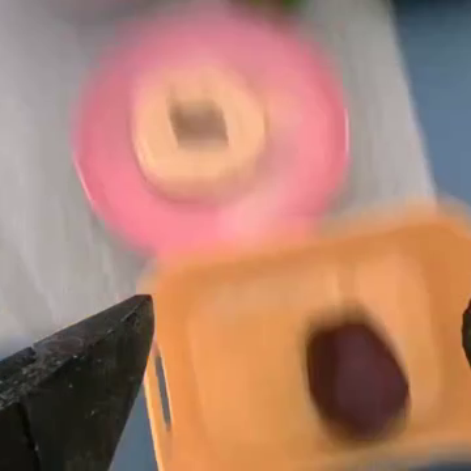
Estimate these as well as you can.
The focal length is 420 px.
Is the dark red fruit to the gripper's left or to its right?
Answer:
Right.
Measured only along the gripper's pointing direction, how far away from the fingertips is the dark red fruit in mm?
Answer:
112 mm.
